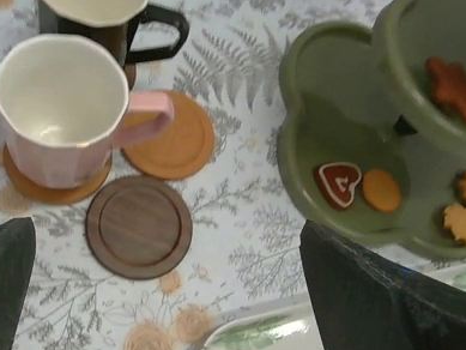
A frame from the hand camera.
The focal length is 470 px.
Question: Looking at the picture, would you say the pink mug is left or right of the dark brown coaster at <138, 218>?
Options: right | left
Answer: left

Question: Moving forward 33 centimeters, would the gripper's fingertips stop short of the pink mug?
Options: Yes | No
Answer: No

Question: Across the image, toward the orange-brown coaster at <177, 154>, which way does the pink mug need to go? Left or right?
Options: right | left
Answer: right

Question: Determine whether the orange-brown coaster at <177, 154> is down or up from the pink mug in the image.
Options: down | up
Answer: down

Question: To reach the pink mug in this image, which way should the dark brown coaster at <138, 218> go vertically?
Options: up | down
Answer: up

